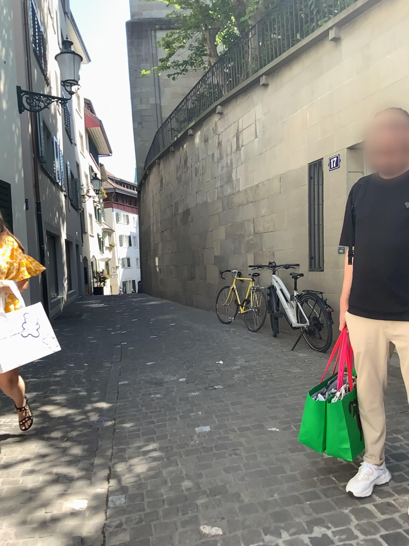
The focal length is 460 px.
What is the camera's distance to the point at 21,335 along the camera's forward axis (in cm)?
297

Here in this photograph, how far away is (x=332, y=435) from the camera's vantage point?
2.32m

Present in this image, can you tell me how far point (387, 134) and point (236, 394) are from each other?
107 inches

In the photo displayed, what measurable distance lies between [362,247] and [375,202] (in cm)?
21

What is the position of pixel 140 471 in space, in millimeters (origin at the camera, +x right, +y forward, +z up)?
(-390, 2762, -1203)

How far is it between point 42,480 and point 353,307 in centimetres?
203

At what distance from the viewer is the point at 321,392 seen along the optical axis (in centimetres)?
241

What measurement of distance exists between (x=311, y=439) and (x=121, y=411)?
1.97m

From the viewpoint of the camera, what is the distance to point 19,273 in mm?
3119

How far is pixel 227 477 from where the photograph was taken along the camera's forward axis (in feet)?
8.50

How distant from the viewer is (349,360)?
2.41m

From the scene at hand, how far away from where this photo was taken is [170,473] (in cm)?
270

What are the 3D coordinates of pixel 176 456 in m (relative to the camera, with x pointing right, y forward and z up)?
(-0.18, 2.93, -1.18)

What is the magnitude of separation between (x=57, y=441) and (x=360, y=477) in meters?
2.10

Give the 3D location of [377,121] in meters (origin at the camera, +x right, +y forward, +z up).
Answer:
(0.77, 2.05, 0.67)

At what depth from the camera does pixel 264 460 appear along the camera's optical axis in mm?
2768

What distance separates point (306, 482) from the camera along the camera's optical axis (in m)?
2.47
